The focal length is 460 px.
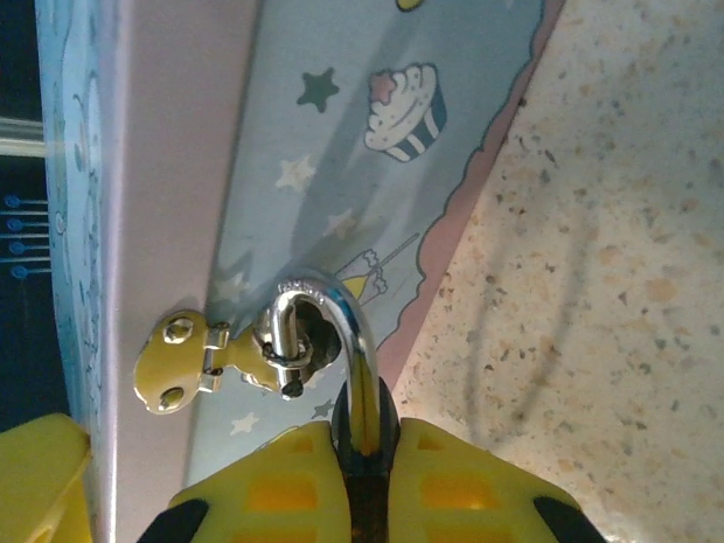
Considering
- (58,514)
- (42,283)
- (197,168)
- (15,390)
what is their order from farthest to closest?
(42,283) → (15,390) → (58,514) → (197,168)

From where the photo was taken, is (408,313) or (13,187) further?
(13,187)

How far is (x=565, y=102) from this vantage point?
0.086m

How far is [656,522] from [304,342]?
0.071 m

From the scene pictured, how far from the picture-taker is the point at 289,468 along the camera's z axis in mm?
72

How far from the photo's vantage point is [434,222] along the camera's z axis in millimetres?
102

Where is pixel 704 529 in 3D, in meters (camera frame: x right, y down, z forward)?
(0.055, 0.042, 0.072)

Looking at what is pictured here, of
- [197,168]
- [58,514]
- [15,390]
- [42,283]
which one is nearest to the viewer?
[197,168]

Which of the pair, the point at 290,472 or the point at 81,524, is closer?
the point at 290,472

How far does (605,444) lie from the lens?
0.275 ft

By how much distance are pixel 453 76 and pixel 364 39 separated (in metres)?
0.020

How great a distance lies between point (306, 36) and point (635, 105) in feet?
0.182

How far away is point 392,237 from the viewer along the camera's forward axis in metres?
0.099

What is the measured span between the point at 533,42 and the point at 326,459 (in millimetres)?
85

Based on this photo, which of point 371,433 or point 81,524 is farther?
point 81,524

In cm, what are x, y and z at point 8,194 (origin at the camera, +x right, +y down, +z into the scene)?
(-53.2, -11.6, 68.4)

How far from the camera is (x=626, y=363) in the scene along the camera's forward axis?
0.263 feet

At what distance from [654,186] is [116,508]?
0.126m

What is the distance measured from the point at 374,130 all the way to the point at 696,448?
0.075 m

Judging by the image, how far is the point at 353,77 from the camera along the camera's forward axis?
7.3 centimetres

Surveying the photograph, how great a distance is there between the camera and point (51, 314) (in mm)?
671

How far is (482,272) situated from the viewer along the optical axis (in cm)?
10.5

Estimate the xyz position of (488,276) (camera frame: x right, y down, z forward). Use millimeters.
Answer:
(29, 1, 103)
